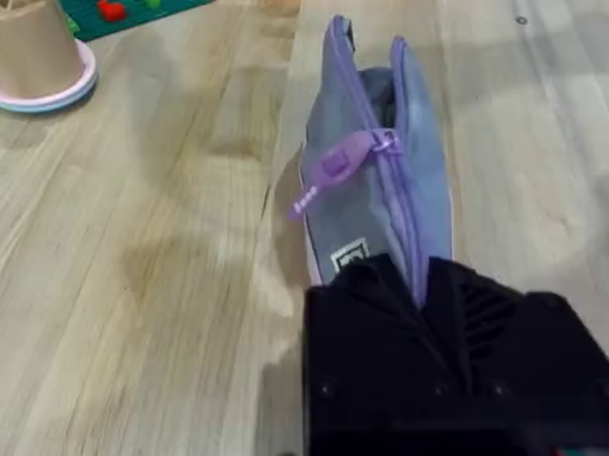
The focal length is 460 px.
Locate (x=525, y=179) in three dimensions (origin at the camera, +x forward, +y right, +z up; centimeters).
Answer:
(35.0, 16.6, 3.7)

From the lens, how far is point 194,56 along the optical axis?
14.94 inches

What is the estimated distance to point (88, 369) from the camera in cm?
23.1

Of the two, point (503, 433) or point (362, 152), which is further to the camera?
point (362, 152)

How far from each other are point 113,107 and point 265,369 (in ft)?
0.731

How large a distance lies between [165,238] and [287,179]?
0.092 metres

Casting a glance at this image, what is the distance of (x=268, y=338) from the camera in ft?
0.830

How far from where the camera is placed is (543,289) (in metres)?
0.297

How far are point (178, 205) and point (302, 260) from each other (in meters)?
0.087

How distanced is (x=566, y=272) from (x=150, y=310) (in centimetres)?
26.3

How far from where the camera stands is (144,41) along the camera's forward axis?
382 millimetres

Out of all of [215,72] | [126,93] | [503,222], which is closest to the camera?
[503,222]

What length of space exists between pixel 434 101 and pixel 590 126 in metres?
0.135

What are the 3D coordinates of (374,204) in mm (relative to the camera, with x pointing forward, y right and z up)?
(195, 29, 10)

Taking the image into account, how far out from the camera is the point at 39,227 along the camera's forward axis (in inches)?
10.73

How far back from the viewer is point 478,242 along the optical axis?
31.1 cm

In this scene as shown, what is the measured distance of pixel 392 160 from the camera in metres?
0.195

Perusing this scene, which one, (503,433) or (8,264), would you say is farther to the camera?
(8,264)

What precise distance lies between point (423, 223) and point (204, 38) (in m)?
0.294

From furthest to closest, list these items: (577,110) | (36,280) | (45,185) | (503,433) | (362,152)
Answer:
(577,110)
(45,185)
(36,280)
(362,152)
(503,433)

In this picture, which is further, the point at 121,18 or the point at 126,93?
the point at 121,18

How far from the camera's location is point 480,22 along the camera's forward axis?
0.467 m

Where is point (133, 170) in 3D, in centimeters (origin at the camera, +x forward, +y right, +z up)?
(30.5, -11.4, 3.8)
